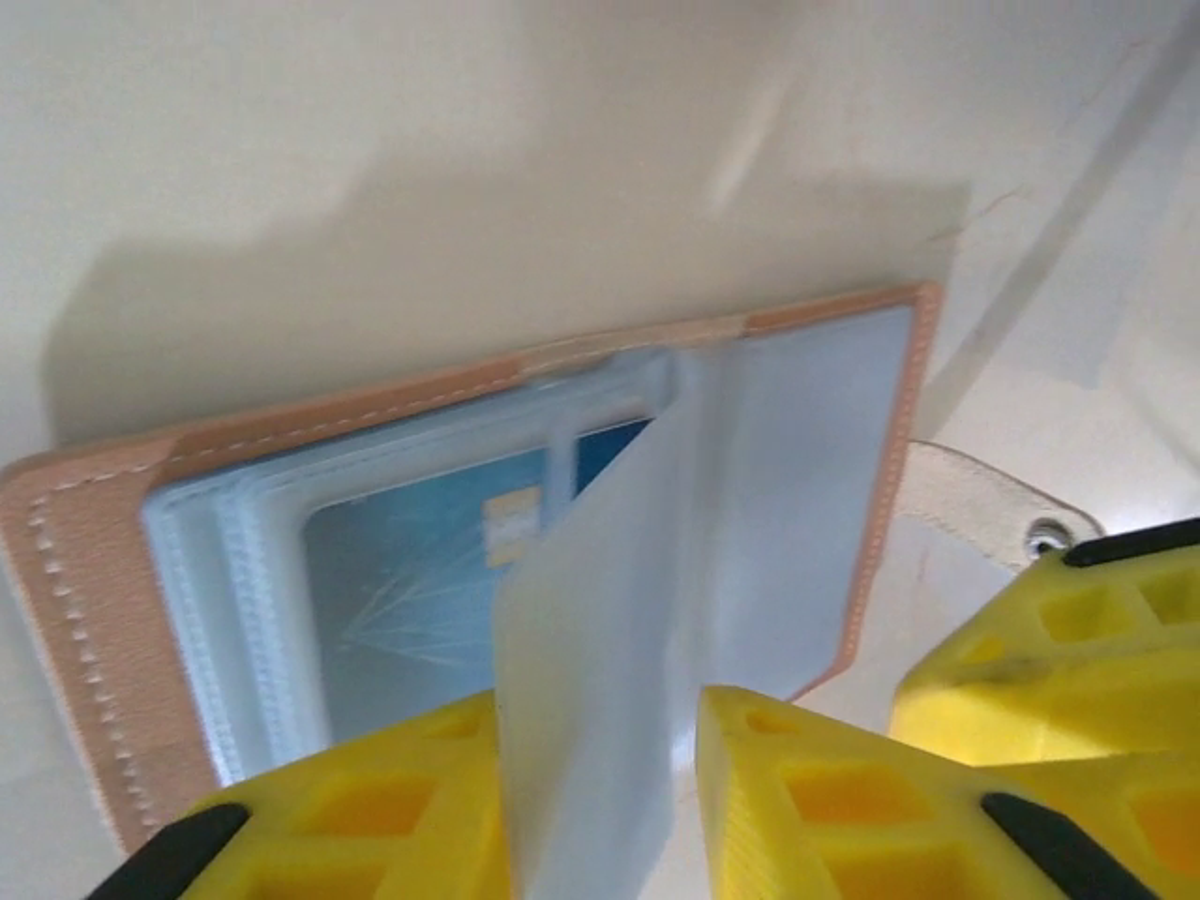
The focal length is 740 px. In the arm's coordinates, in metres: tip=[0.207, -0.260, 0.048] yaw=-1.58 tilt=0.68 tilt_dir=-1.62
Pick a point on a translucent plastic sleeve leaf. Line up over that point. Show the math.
Translucent plastic sleeve leaf: pixel (600, 621)
Where the gripper would land: (580, 691)
Gap right in the image ≈ 0.006 m
Gap up in the image ≈ 0.007 m
Image right, in the arm's axes = (cos(yaw), sin(yaw)) = (cos(-1.58), sin(-1.58)) = (-0.009, -1.000)
Image up, in the arm's axes = (-sin(yaw), cos(yaw)) = (1.000, -0.009)
Move = gap right × image right + gap up × image up = 0.006 × (-0.009, -1.000) + 0.007 × (1.000, -0.009) = (0.007, -0.006) m
New position = tip + move = (0.207, -0.260) + (0.007, -0.006) = (0.214, -0.266) m
Distance to move = √(0.007² + (-0.006)²) = 0.009 m
Lined up already (within 0.02 m)? 0.009 < 0.02, so yes
